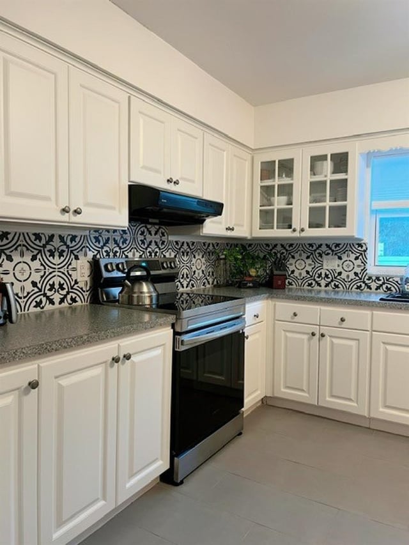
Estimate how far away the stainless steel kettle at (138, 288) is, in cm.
231.4
